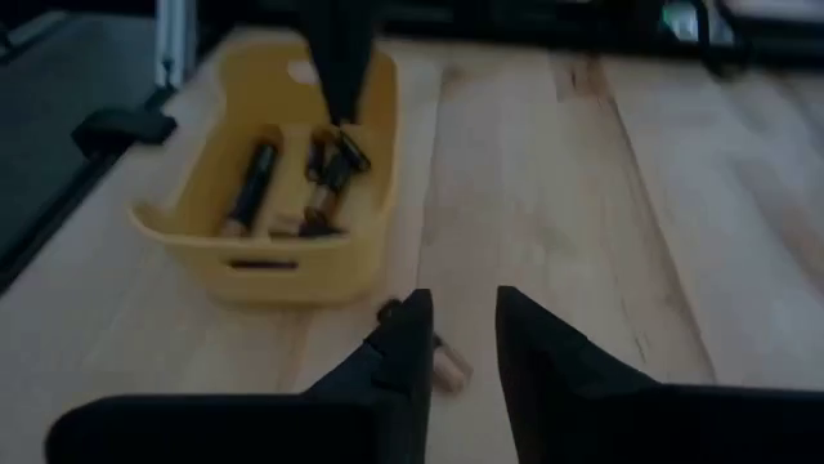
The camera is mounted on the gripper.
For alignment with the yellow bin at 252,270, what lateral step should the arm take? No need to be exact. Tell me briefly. Just about 8 centimetres left.
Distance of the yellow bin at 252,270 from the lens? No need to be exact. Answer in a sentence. That's 17 centimetres.
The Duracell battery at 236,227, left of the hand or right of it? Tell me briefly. Should be left.
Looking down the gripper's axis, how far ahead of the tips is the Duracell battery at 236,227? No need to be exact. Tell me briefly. 11 centimetres.
